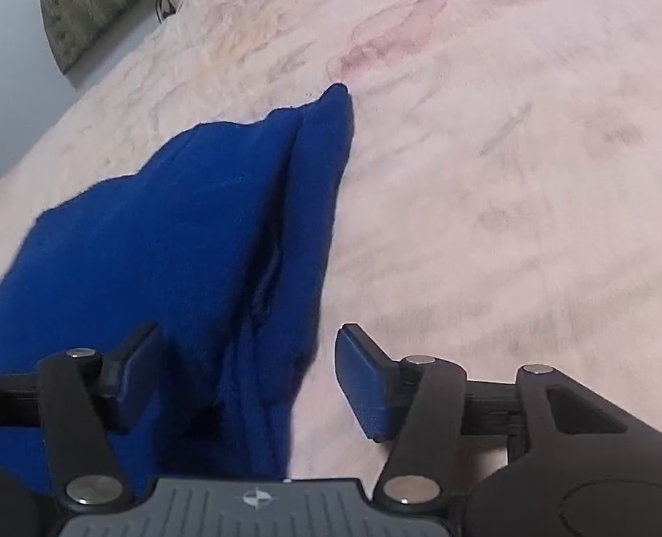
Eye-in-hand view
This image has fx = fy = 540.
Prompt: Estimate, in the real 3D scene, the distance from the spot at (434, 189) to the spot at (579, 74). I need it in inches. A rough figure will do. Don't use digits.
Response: three inches

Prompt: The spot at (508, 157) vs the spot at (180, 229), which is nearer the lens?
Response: the spot at (508, 157)

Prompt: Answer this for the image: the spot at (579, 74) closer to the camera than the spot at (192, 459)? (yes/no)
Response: no

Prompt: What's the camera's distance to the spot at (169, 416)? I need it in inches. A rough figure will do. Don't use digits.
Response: six inches

